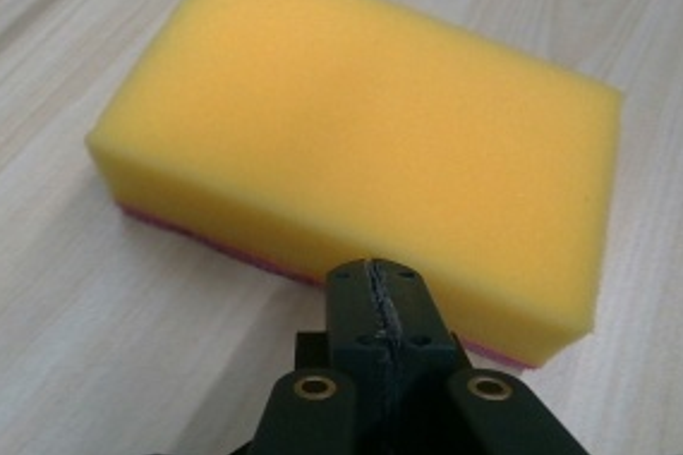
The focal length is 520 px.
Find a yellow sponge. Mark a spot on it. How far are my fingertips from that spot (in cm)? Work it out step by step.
Where the fingertips would meet: pixel (368, 303), depth: about 11.4 cm
Yellow sponge: pixel (329, 132), depth: about 11.9 cm
Forward = object depth - fingertip depth = 11.9 - 11.4 = 0.5 cm
Right of the fingertips: about -0.8 cm
Down from the fingertips: about -3.9 cm
Total distance = sqrt(forward^2 + right^2 + down^2) = sqrt(0.5^2 + (-0.8)^2 + (-3.9)^2) = 4.0 cm
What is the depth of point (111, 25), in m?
0.156
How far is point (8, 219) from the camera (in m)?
0.128
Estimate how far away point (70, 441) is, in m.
0.111
